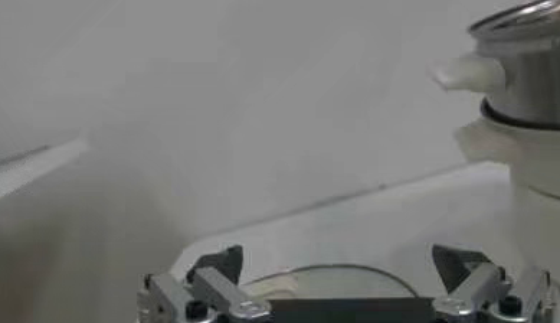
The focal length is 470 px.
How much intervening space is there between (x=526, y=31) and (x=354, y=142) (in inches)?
16.62

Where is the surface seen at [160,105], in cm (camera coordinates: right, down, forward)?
(-18.0, -8.5, 73.0)

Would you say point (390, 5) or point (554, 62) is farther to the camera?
point (390, 5)

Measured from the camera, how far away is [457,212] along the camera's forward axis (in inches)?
22.28

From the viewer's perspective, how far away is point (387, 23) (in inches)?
26.02

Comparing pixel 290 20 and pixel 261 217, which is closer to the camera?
pixel 290 20

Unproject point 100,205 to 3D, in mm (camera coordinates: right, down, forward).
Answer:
(-287, 70, 785)

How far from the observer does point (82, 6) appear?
705 millimetres

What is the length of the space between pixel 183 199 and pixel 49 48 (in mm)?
303

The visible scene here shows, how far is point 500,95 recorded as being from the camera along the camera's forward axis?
0.352m

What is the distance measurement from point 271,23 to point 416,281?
1.354ft

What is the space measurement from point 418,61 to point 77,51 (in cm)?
50.7

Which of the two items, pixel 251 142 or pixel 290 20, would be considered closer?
pixel 290 20

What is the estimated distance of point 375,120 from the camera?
698 mm

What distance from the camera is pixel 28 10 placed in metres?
0.716

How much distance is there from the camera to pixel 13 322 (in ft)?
2.830

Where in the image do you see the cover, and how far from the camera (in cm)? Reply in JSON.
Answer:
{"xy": [324, 281], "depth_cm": 51.1}

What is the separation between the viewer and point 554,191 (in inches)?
12.96
